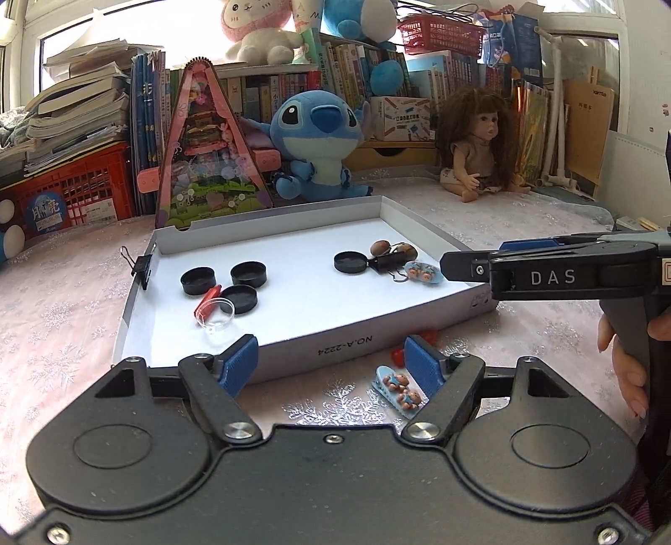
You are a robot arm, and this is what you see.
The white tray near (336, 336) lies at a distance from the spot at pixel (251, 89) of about 0.526 meters.
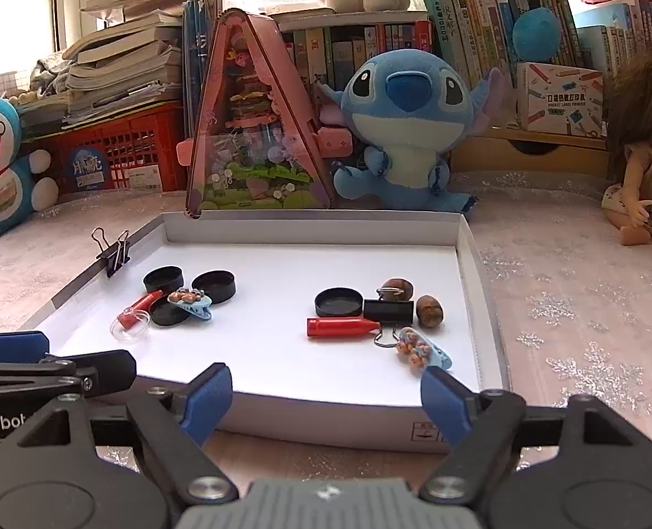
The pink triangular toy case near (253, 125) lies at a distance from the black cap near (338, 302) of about 0.268 meters.
